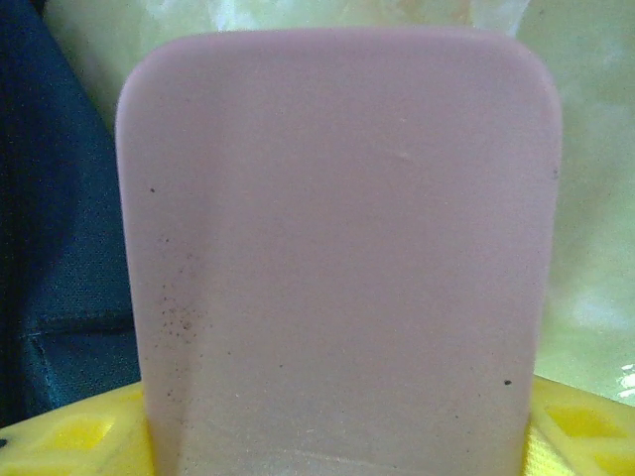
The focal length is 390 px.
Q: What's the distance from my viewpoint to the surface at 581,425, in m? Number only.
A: 0.069
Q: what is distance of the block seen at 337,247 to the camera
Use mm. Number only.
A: 59
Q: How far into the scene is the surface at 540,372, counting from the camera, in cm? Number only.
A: 10.4
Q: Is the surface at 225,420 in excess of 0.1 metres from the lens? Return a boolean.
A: false
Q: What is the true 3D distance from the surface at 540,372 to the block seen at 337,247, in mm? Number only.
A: 80
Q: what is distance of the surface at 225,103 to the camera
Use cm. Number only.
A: 5.6
